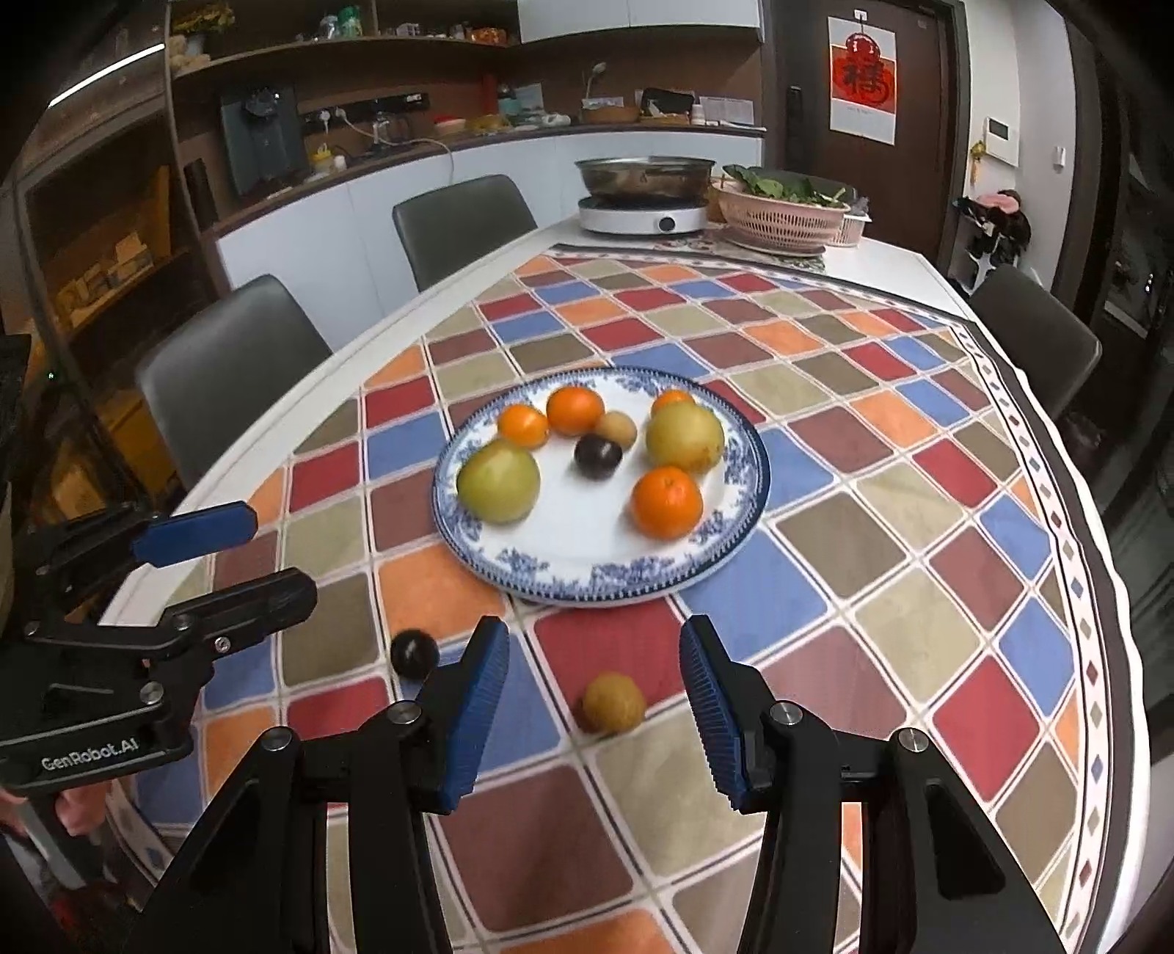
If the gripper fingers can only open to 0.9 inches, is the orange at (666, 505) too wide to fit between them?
Yep.
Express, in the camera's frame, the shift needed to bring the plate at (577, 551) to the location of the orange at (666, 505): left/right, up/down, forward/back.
Right 1.9 inches, up 1.0 inches and back 0.6 inches.
